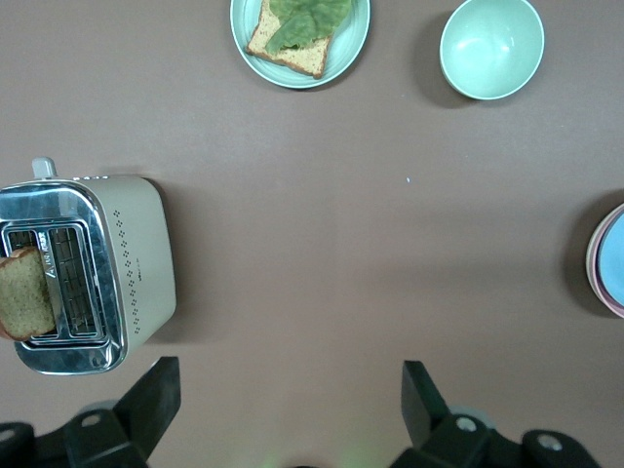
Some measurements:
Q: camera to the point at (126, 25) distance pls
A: The z-distance from the camera to the point at (126, 25) is 56.9 centimeters.
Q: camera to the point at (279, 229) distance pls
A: The z-distance from the camera to the point at (279, 229) is 61.4 centimeters.
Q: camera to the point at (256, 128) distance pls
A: The z-distance from the camera to the point at (256, 128) is 58.6 centimeters.
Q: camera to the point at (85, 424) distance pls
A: The z-distance from the camera to the point at (85, 424) is 10.2 centimeters.
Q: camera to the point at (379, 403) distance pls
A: The z-distance from the camera to the point at (379, 403) is 65.9 centimeters.
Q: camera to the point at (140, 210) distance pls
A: The z-distance from the camera to the point at (140, 210) is 53.6 centimeters.
